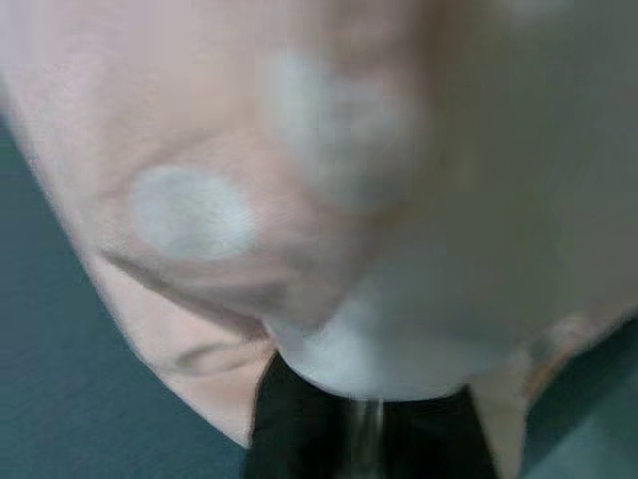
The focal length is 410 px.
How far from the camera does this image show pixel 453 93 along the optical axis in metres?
0.061

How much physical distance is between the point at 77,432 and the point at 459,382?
0.216 m

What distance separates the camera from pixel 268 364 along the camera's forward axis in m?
0.074

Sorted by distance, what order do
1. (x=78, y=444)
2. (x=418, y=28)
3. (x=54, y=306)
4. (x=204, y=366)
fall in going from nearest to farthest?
(x=418, y=28) < (x=204, y=366) < (x=78, y=444) < (x=54, y=306)

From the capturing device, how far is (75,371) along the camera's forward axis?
0.229m

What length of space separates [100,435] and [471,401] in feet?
0.681

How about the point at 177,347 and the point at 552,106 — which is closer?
the point at 552,106

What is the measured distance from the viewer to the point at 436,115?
0.198 feet

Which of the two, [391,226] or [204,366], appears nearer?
[391,226]

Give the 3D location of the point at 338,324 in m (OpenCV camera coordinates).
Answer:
(0.003, 0.013, 0.060)

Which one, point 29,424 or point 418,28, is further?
point 29,424

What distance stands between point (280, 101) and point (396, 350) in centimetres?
4.0

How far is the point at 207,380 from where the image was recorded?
0.307 ft

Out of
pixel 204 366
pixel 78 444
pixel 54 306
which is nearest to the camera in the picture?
pixel 204 366

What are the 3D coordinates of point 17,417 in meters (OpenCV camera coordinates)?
(-0.155, 0.091, 0.207)

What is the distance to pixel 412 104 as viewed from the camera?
59 mm

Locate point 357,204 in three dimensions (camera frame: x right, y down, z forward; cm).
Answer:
(0.5, -0.5, 6.0)

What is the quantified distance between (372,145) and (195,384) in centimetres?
7.5

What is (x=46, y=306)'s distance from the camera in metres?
0.260

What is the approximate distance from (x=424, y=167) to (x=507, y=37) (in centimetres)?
2.4

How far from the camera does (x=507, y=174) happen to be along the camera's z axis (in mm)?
67

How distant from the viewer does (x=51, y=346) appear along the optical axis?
0.783 ft

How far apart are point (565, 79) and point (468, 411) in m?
0.056
